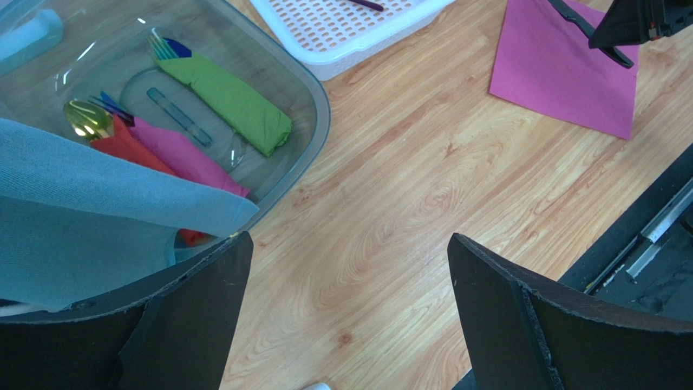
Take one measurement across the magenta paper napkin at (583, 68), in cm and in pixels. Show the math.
Real size ≈ 20.3 cm
Edges: (499, 43), (635, 84)
Apparent size = √((635 - 499)² + (84 - 43)²) = 142 px
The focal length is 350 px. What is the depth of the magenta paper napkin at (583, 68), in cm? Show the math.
Depth = focal length × real size / apparent size = 350 × 20.3 / 142 = 50.0 cm
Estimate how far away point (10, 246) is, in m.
0.150
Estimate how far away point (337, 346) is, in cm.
38.6
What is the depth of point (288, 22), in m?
0.477
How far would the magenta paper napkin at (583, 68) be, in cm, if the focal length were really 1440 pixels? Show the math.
Depth = focal length × real size / apparent size = 1440 × 20.3 / 142 = 205.9 cm
